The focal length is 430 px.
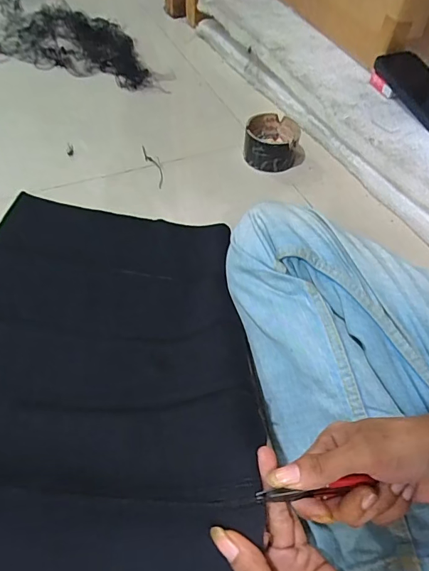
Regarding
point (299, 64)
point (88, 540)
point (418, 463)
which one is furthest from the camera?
point (299, 64)

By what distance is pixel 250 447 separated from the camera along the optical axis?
0.291 meters

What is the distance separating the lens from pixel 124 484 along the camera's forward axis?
0.310 meters

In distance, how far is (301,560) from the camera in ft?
0.889

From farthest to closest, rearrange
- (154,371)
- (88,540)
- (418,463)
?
(154,371) → (88,540) → (418,463)

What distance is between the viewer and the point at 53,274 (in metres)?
0.534

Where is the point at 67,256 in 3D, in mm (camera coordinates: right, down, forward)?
(-182, -32, 552)

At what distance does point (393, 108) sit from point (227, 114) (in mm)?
264

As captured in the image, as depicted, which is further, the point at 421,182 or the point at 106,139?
the point at 106,139

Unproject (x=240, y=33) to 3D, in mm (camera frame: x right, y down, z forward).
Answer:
(48, -426, 809)

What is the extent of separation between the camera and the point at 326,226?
43.9cm

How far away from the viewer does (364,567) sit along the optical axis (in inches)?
12.15

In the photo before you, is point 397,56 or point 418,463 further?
point 397,56

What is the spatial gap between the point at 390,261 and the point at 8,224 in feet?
1.543

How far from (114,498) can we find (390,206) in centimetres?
54.2

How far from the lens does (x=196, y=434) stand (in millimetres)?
325

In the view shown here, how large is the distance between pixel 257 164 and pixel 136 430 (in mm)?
458

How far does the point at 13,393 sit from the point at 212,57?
0.737 metres

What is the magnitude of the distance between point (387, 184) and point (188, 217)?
28.6 centimetres

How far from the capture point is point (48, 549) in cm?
31.0

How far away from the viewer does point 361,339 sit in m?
0.380

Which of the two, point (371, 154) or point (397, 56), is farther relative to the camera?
point (397, 56)

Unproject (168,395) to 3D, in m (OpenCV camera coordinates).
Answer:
(-0.041, 0.103, 0.382)
